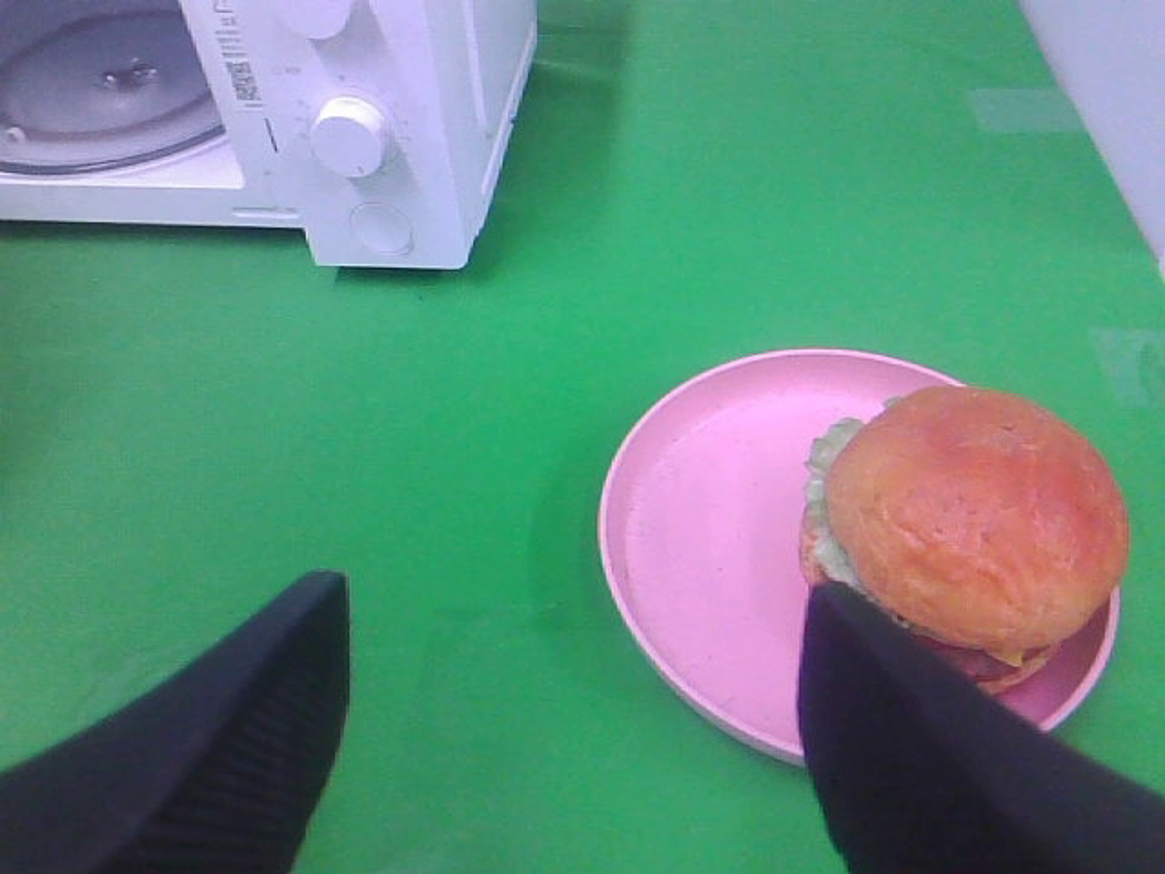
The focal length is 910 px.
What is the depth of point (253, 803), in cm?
8.6
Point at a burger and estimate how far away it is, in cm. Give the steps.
Pixel: (974, 519)
Endpoints: (825, 433), (1103, 603)
Size in the image = √((1103 − 825)² + (603 − 433)²) = 326 px
Physical size ≈ 11.6 cm
Depth = focal length × physical size ÷ size in the image = 910 × 11.6 ÷ 326 = 32.4 cm
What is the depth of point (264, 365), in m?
0.499
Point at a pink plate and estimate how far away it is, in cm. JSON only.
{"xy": [701, 528], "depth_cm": 41.2}
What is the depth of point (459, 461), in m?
0.448
